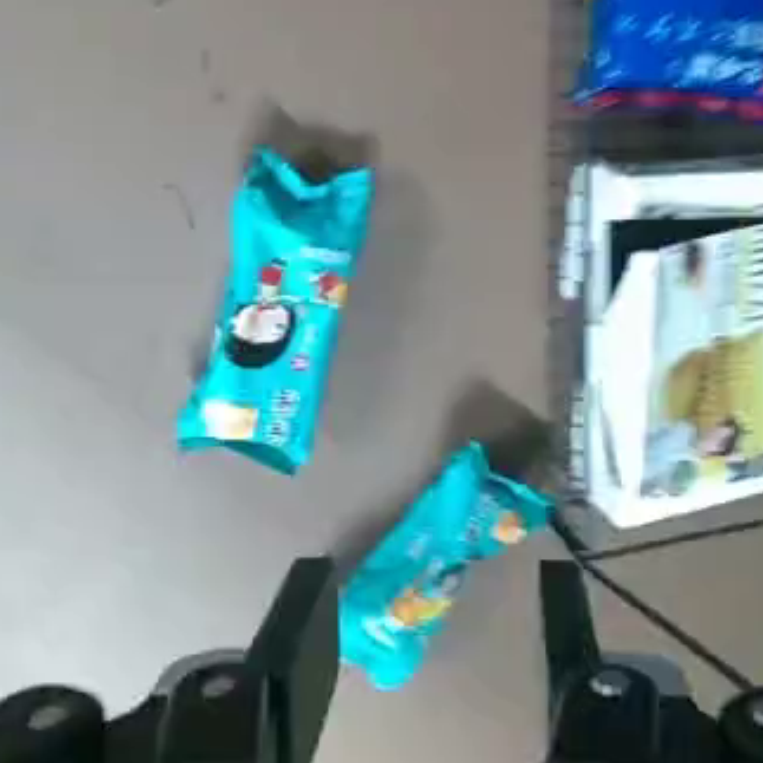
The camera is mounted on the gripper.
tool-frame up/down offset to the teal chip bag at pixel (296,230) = Up 5 centimetres.
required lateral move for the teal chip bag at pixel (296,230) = Left.
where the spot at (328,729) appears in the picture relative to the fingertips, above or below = Below.
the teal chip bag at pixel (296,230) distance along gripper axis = 21 centimetres.
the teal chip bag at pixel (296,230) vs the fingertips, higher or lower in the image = Higher.
